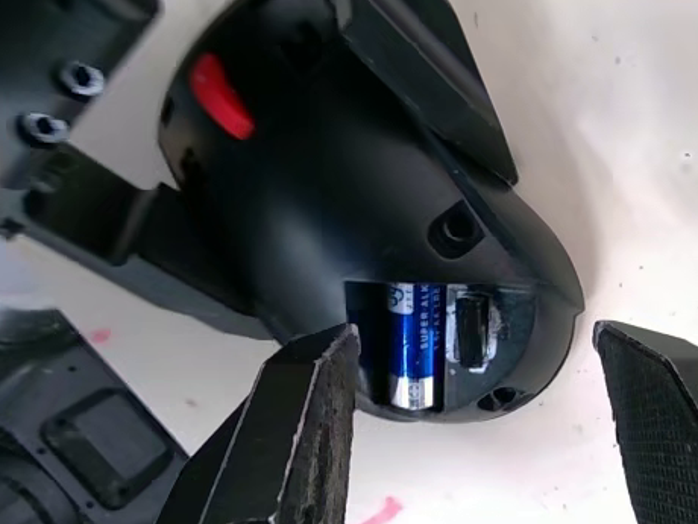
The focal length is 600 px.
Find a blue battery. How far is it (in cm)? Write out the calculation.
Pixel: (416, 306)
Endpoints: (390, 347), (440, 347)
Apparent size = 440 - 390 = 50 px
Real size ≈ 1.1 cm
Distance from the camera = focal length * real size / apparent size = 600 * 1.1 / 50 = 13.2 cm
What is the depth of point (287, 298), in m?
0.126
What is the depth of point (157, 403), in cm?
18.5
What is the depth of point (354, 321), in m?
0.124
